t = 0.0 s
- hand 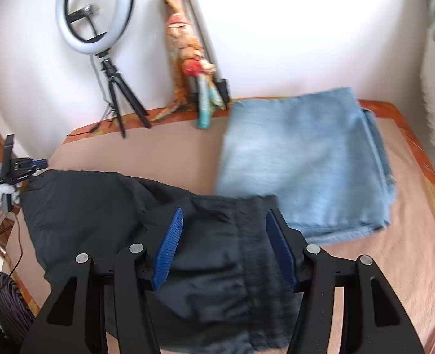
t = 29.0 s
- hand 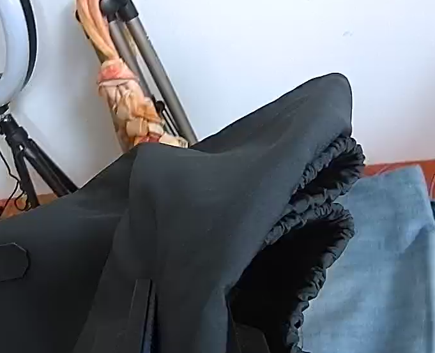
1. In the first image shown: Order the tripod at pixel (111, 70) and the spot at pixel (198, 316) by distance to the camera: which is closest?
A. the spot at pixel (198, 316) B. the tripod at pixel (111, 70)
A
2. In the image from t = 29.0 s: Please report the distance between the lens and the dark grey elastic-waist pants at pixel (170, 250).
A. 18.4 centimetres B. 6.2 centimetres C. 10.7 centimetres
C
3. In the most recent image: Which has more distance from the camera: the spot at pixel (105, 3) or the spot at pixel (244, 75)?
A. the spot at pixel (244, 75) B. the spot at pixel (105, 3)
A
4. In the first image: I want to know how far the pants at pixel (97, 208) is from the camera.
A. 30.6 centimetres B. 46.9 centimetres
A
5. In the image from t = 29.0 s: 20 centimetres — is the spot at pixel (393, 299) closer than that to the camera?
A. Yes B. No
B
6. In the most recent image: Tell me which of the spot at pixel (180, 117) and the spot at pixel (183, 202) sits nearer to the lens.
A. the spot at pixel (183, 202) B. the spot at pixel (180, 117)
A
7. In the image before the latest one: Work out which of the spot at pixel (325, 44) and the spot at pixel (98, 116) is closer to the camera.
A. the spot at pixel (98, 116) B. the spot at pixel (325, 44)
B
